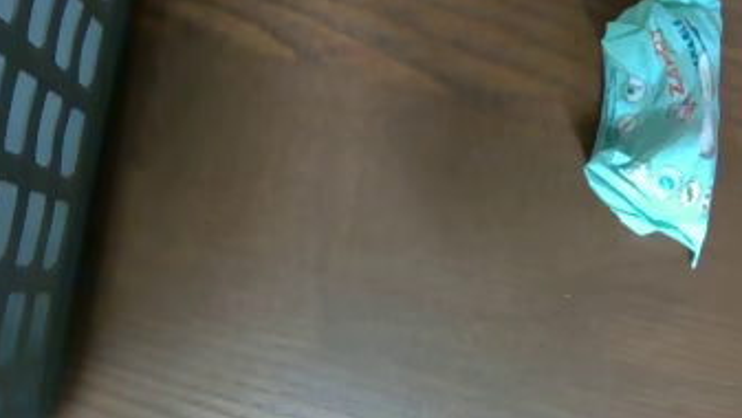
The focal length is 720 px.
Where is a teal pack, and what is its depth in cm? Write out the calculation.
Location: (652, 166)
Edges: (602, 114), (715, 128)
Apparent span = sqrt((715 - 602)^2 + (128 - 114)^2) = 114 px
Real span ≈ 4.9 cm
Distance from the camera = focal length * real span / apparent span = 720 * 4.9 / 114 = 30.9 cm
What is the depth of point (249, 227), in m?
0.33
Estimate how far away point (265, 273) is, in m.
0.33
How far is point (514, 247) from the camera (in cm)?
33.7
